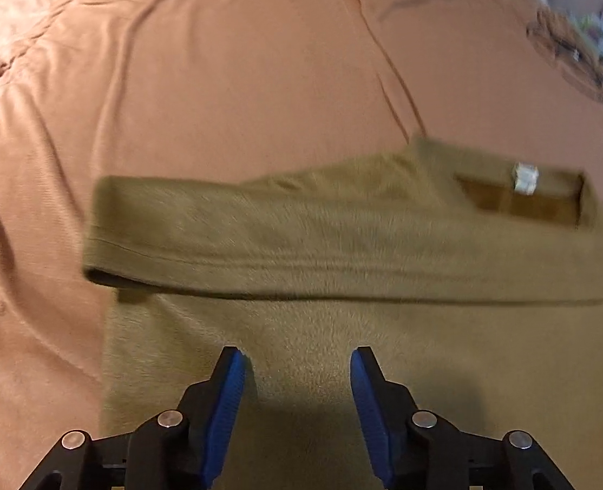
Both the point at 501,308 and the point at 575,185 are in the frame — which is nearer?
the point at 501,308

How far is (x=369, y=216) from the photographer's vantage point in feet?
0.492

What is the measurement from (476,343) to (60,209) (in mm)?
239

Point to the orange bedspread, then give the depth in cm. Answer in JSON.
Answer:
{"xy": [183, 56], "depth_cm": 23.7}

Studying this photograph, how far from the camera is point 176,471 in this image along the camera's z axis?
5.8 cm

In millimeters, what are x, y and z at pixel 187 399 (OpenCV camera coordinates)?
(-32, 43, 81)

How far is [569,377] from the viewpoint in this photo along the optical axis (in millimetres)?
143

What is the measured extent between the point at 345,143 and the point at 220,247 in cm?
10.8

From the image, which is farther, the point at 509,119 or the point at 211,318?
the point at 509,119

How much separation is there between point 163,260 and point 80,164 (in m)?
0.111

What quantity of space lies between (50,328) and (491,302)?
226 mm

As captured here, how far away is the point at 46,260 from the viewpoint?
0.463ft

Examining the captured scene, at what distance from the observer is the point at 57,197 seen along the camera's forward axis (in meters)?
0.160

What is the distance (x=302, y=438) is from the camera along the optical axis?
0.118m

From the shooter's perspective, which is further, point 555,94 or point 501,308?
point 555,94

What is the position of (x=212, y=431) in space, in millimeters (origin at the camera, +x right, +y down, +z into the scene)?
(-22, 46, 71)

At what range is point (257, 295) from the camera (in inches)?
5.43

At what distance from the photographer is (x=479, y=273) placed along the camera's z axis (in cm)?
15.7

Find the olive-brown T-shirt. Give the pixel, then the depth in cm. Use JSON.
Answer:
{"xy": [400, 326], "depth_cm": 14.3}
